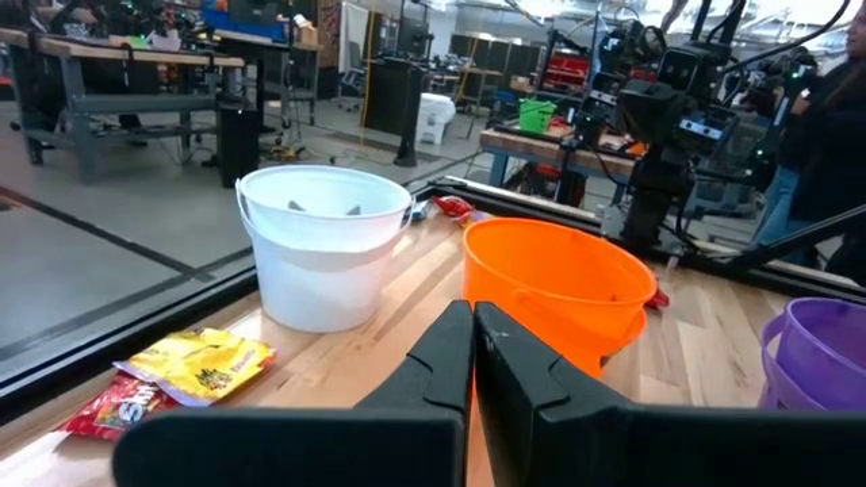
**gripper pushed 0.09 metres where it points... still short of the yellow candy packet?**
Yes

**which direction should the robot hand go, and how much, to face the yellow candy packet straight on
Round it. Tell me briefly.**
Shift 0.18 metres to the left and 0.13 metres down.

